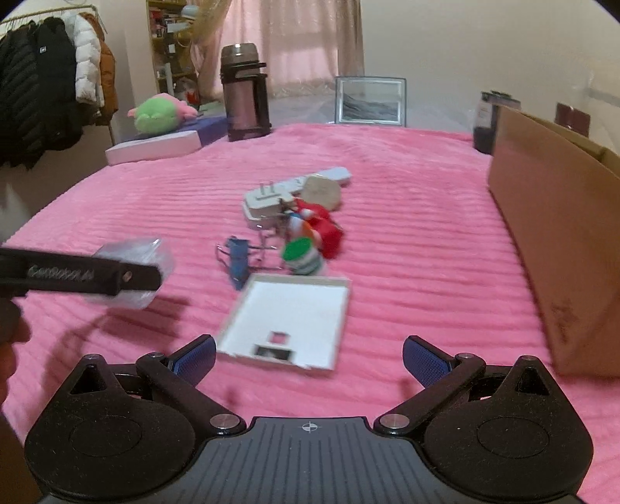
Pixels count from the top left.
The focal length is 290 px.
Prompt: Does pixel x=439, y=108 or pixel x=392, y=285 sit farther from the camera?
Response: Pixel x=439, y=108.

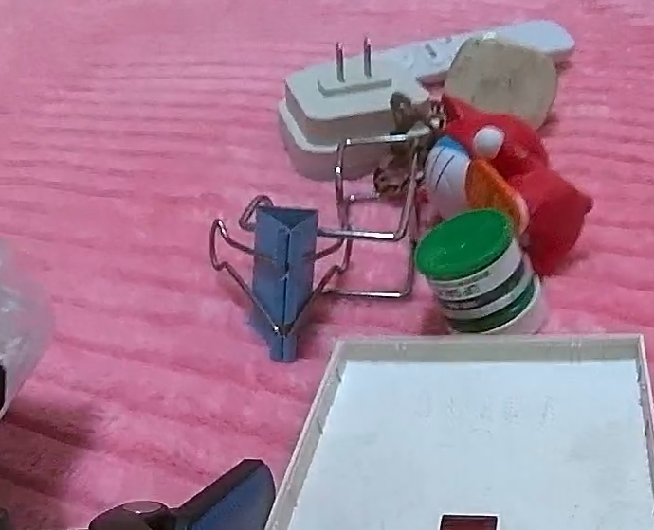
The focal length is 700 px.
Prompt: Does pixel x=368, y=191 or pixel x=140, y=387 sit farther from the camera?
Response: Pixel x=368, y=191.

